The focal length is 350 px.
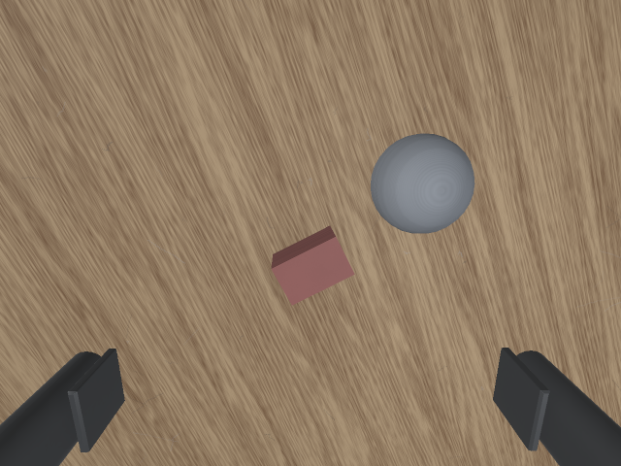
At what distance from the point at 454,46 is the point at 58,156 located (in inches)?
9.76

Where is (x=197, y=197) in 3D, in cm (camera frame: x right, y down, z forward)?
(-7.2, -2.3, 22.1)

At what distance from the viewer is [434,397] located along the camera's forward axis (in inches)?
10.70

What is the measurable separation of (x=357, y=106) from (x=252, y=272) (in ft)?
0.42

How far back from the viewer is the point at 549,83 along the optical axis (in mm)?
219

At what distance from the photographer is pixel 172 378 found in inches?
9.90

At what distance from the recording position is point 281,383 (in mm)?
259

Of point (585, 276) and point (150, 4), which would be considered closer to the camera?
point (150, 4)

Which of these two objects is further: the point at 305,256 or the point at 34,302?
the point at 34,302

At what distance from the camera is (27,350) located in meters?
0.24

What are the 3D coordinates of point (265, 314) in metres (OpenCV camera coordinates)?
(-0.032, 0.057, 0.244)

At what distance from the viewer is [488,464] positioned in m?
0.29

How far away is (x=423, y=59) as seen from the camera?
0.691ft

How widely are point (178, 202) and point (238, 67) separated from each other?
0.295 feet

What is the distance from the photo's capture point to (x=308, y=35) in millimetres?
203

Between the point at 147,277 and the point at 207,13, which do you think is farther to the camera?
the point at 147,277

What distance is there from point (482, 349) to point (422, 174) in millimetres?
167
